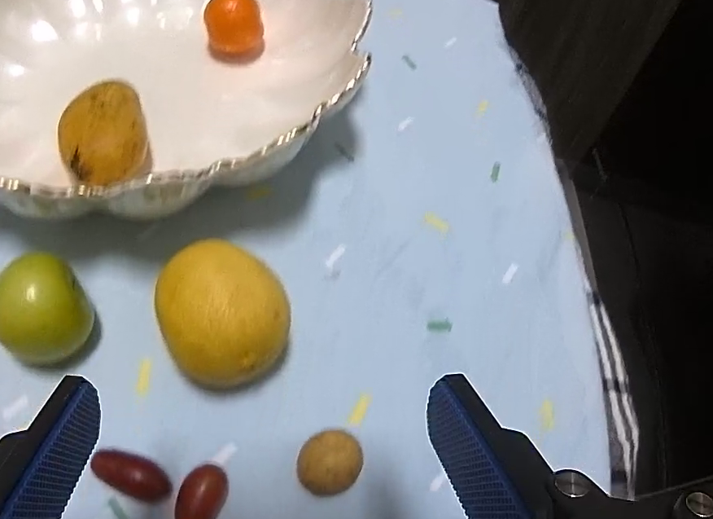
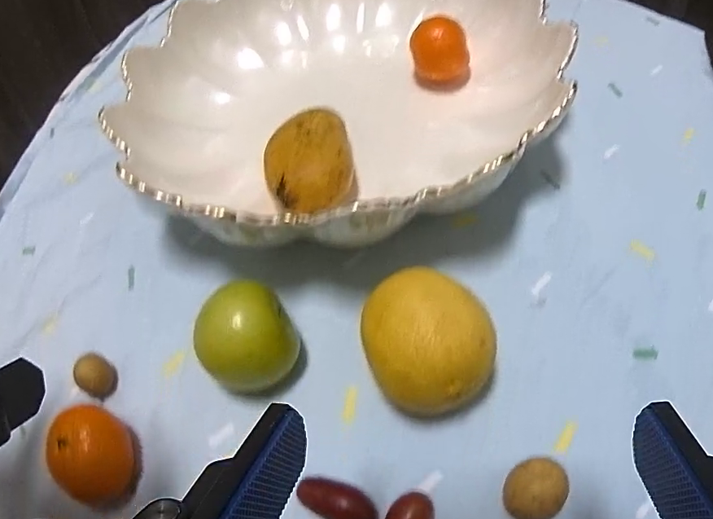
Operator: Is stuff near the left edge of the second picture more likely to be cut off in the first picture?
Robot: yes
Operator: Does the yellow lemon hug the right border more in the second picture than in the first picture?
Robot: yes
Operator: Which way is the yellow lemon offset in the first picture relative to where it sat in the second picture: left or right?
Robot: left
